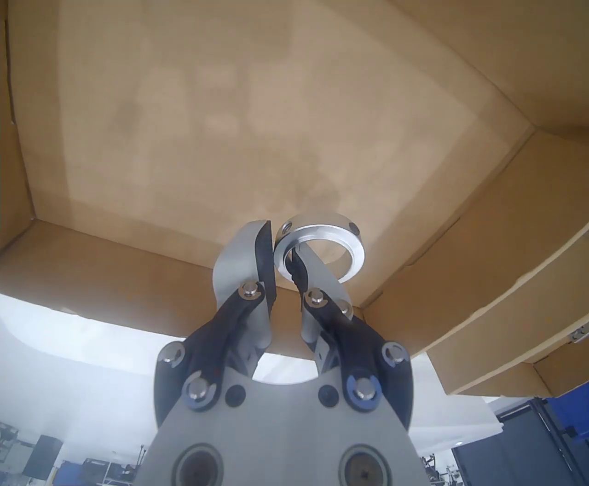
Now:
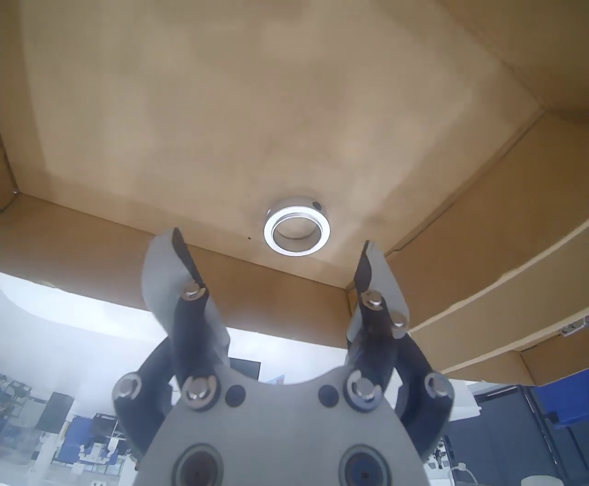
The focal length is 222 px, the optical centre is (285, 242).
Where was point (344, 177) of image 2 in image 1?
[360, 195]
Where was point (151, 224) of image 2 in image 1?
[171, 248]
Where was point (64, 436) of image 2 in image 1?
[52, 483]
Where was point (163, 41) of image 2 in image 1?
[198, 76]
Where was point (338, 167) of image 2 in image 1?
[355, 186]
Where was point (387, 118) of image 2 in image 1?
[399, 141]
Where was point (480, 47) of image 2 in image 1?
[477, 76]
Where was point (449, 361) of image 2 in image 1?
[469, 376]
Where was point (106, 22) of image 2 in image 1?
[145, 56]
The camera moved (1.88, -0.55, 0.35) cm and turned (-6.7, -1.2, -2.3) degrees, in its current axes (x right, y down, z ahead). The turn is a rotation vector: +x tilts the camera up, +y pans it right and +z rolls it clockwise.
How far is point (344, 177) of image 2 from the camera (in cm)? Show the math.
In image 1: (360, 195)
Lens distortion: small
Corrected for the turn = (360, 195) rotated by (6.7, 1.2, 2.3) degrees = (370, 170)
Disparity in x = 370 - 344 = 26 px
Pixels from centre = 370 - 285 = 85 px
Depth = (focal length * move right - pixels from centre * move ahead) / disparity = (222 * 1.88 - 85 * 0.35) / 26 = (417.36 - 29.75) / 26 = 387.61 / 26 = 14.9 cm
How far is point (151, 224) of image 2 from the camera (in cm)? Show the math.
In image 1: (171, 248)
Lens distortion: small
Corrected for the turn = (171, 248) rotated by (6.7, 1.2, 2.3) degrees = (177, 218)
Disparity in x = 177 - 151 = 26 px
Pixels from centre = 177 - 285 = -108 px
Depth = (focal length * move right - pixels from centre * move ahead) / disparity = (222 * 1.88 - (-108) * 0.35) / 26 = (417.36 - (-37.8)) / 26 = 455.16 / 26 = 17.5 cm
